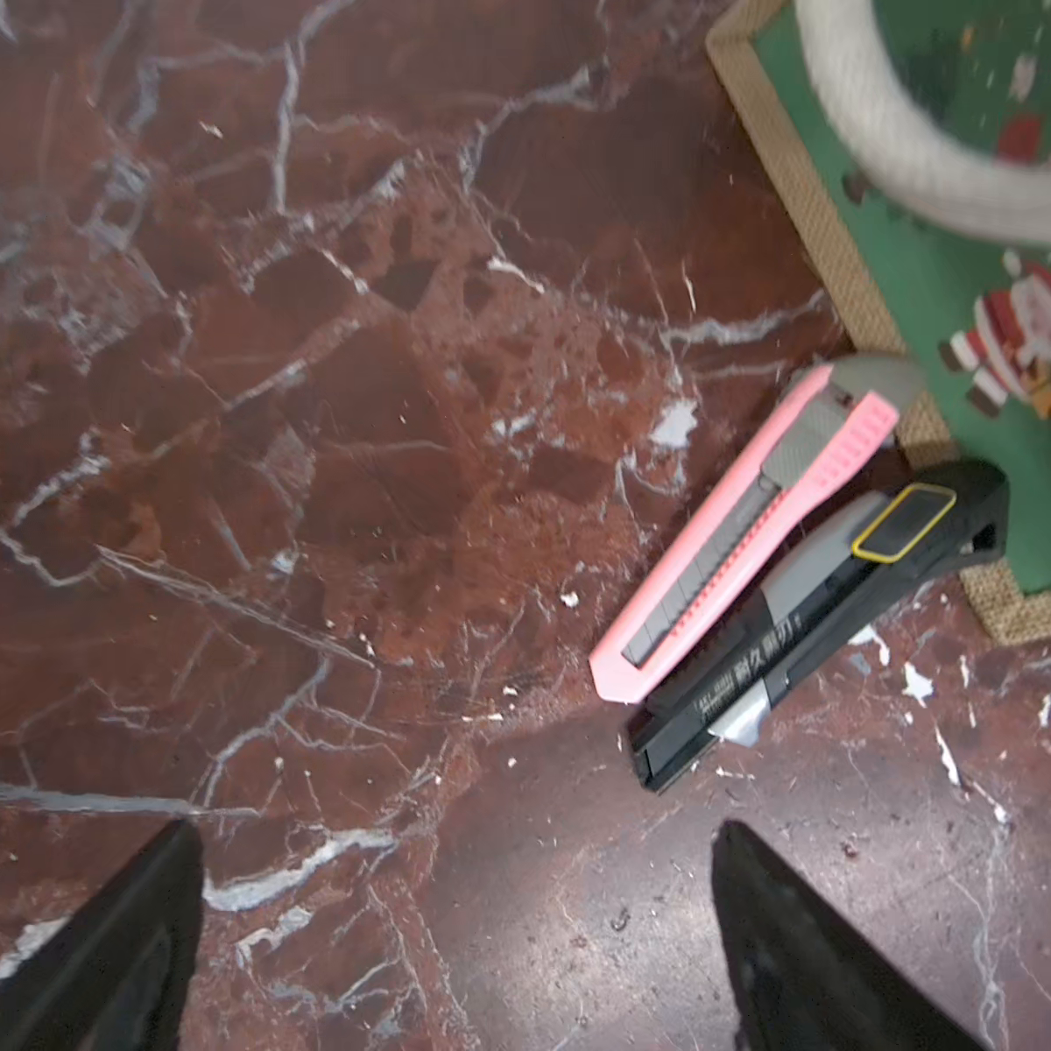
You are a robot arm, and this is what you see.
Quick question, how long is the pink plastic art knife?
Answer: 6.2 inches
